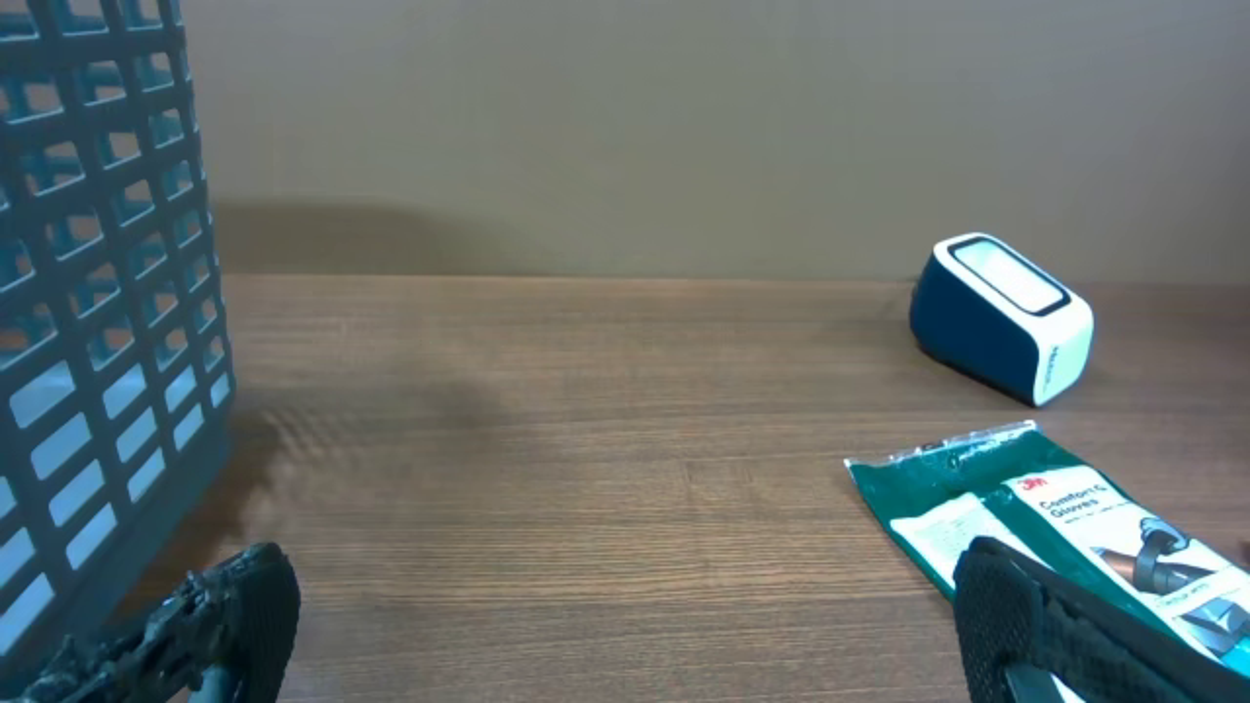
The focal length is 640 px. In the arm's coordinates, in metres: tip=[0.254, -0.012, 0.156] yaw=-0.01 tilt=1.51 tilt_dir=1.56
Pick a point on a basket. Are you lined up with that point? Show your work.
Basket: at (114, 344)
Going straight down, the gripper lands: below the picture
Gap right in the picture ~ -0.209 m
Gap up in the picture ~ 0.159 m
Picture right, in the arm's axes = (cos(yaw), sin(yaw)) = (cos(-0.01), sin(-0.01)) = (1.000, -0.010)
Picture up, in the arm's axes = (-sin(yaw), cos(yaw)) = (0.010, 1.000)
Move = gap right * picture right + gap up * picture up = -0.209 * (1.000, -0.010) + 0.159 * (0.010, 1.000) = (-0.207, 0.161) m
New position = tip + move = (0.254, -0.012) + (-0.207, 0.161) = (0.047, 0.149) m
Length of the move = sqrt((-0.207)**2 + 0.161**2) = 0.262 m
Lined up (within 0.02 m)? 0.262 >= 0.02, so no
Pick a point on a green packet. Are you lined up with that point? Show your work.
Green packet: at (997, 485)
Going straight down, the gripper lands: below the picture
Gap right in the picture ~ 0.217 m
Gap up in the picture ~ 0.207 m
Picture right, in the arm's axes = (cos(yaw), sin(yaw)) = (cos(-0.01), sin(-0.01)) = (1.000, -0.010)
Picture up, in the arm's axes = (-sin(yaw), cos(yaw)) = (0.010, 1.000)
Move = gap right * picture right + gap up * picture up = 0.217 * (1.000, -0.010) + 0.207 * (0.010, 1.000) = (0.219, 0.205) m
New position = tip + move = (0.254, -0.012) + (0.219, 0.205) = (0.473, 0.193) m
Length of the move = sqrt(0.219**2 + 0.205**2) = 0.300 m
Lined up (within 0.02 m)? 0.300 >= 0.02, so no
